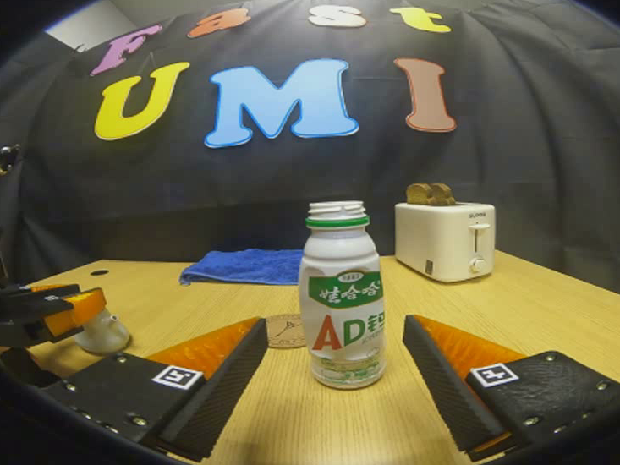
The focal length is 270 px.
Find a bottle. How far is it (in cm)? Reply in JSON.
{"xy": [342, 304], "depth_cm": 16.4}
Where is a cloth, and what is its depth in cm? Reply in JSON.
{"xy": [259, 266], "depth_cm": 50.0}
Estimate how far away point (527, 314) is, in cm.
28.9
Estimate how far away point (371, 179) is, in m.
0.633
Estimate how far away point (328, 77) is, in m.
0.569
